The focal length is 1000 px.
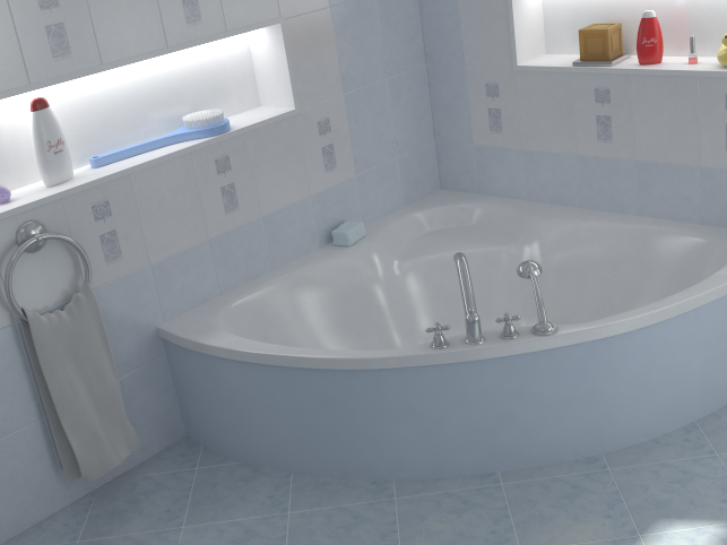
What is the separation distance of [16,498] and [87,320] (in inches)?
23.9

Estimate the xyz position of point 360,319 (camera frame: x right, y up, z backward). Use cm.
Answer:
(-1, -18, -384)

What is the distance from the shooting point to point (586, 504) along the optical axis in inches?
115

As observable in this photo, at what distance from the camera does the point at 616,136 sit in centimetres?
373

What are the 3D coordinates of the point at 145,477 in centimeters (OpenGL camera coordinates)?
(-74, -70, -341)

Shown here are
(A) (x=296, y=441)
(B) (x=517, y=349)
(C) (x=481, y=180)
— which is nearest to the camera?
(B) (x=517, y=349)

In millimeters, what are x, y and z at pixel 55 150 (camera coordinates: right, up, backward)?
(-967, 382, -3168)

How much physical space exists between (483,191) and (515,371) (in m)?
1.42

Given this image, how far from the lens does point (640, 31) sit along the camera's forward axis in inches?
140

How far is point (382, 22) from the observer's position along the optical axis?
401cm

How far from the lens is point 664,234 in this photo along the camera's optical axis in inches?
144

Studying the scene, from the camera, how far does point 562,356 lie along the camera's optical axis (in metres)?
3.01

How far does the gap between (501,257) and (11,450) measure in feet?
6.32

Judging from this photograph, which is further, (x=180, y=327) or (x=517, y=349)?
(x=180, y=327)

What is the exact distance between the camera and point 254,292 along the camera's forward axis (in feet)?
12.0

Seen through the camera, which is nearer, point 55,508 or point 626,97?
point 55,508

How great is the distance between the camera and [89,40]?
10.2 ft

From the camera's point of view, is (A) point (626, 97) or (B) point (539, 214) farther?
(B) point (539, 214)

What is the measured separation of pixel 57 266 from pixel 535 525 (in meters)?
1.66

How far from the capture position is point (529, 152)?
13.2 feet

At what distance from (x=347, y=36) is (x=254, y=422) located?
61.1 inches

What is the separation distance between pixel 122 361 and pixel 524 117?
71.7 inches

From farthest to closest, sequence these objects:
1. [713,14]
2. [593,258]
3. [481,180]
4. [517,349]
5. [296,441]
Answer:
[481,180]
[593,258]
[713,14]
[296,441]
[517,349]
